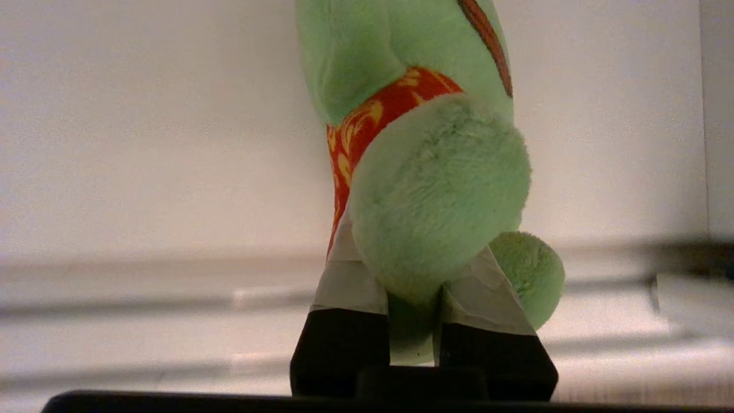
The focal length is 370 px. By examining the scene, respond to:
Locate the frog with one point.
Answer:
[436, 189]

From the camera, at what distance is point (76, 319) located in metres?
0.212

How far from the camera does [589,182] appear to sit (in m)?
0.250

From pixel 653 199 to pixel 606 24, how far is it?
125mm

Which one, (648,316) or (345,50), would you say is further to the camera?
(648,316)

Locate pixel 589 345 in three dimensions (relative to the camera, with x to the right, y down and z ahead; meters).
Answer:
(0.153, 0.096, 0.255)

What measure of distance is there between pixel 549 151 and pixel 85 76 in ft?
0.935

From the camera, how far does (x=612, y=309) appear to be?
257mm

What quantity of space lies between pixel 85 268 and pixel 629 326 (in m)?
0.354

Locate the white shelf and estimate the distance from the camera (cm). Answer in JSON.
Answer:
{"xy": [144, 144], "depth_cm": 21.1}

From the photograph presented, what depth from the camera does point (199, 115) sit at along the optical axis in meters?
0.215

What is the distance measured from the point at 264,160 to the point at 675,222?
0.929ft

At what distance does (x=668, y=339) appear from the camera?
0.263 meters

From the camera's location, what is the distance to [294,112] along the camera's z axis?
0.730ft

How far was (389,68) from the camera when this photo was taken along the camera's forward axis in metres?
0.126

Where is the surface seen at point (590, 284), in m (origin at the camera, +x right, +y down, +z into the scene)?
(0.152, 0.053, 0.253)

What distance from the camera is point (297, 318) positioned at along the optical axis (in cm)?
22.8
